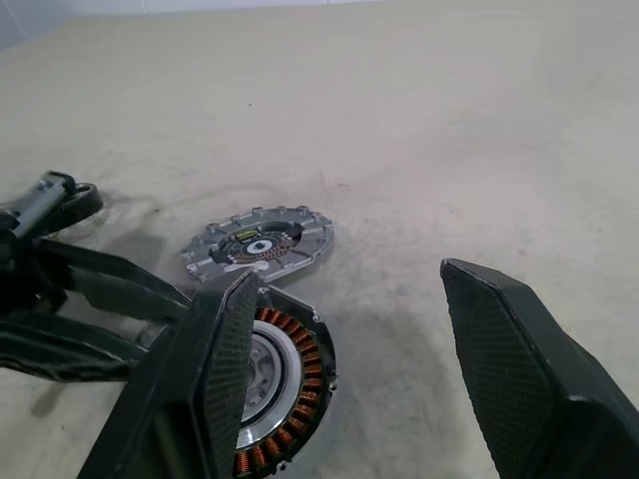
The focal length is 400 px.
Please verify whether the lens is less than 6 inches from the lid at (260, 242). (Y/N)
N.
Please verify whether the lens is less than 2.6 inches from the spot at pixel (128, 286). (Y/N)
N.
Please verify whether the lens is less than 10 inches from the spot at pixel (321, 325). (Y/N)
Y.
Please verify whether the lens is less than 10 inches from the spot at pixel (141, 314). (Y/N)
Y.
